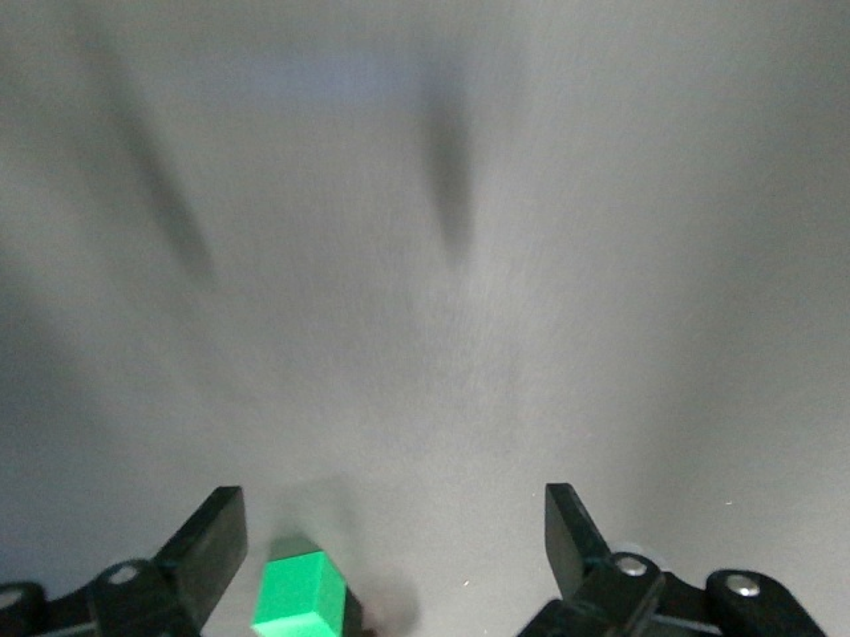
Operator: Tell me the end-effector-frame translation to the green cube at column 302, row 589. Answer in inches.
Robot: left 2.1 in / down 3.2 in / forward 3.5 in
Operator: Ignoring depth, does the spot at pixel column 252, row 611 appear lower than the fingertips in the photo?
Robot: yes
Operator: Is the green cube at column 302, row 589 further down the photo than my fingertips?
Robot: yes
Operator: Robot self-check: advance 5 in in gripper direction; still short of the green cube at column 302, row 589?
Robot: no
